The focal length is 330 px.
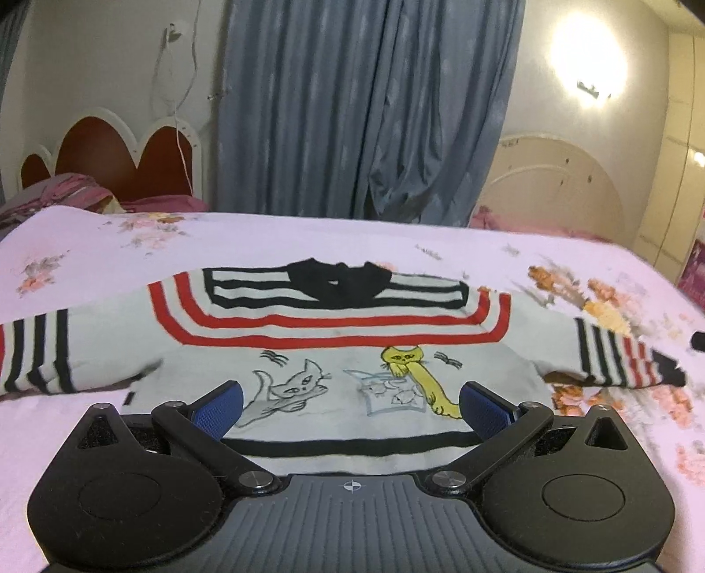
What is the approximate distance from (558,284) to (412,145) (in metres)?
1.214

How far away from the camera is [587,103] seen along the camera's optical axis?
1.484 meters

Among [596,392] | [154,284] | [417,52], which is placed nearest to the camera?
[596,392]

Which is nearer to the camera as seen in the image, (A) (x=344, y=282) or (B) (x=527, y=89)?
(A) (x=344, y=282)

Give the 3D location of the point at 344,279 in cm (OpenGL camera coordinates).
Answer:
(-1.4, 3.8, -48.0)

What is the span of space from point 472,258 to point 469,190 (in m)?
1.153

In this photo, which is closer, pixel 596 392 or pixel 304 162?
pixel 596 392

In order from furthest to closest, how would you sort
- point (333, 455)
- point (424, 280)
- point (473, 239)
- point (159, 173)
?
1. point (159, 173)
2. point (473, 239)
3. point (424, 280)
4. point (333, 455)

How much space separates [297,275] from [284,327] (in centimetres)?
11.3

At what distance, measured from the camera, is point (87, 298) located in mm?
351

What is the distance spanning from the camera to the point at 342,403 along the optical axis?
29.6cm

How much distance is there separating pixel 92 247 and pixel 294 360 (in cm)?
47.0

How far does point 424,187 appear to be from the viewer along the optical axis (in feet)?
5.027

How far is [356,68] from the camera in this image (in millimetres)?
1309

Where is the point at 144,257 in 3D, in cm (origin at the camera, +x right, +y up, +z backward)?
(-34.8, 7.9, -46.1)

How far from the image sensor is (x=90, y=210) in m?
1.090

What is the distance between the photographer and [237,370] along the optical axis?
1.012 ft

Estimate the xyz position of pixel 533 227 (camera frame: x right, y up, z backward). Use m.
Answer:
(1.167, 0.505, -1.880)

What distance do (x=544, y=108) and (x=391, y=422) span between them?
2.141 meters

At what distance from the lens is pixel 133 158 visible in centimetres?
136.8

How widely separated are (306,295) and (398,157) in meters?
1.394

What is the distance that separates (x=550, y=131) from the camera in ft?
5.218

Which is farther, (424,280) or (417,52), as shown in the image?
(417,52)
